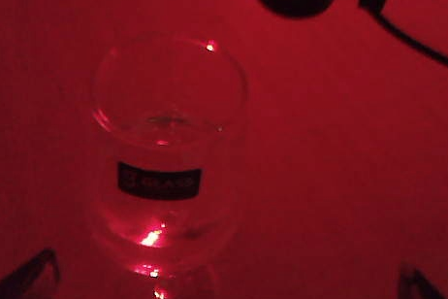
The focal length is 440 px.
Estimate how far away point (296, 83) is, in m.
0.491
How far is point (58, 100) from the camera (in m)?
0.425
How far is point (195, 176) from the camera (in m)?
0.158
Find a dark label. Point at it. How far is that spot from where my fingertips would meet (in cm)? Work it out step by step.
Where the fingertips would meet: pixel (225, 271), depth: about 9.5 cm
Dark label: pixel (141, 182), depth: about 15.5 cm
Ahead = object depth - fingertip depth = 15.5 - 9.5 = 6.0 cm
Right of the fingertips: about -3.6 cm
Down from the fingertips: about -0.7 cm
Distance = sqrt(ahead^2 + right^2 + down^2) = sqrt(6.0^2 + (-3.6)^2 + (-0.7)^2) = 7.0 cm
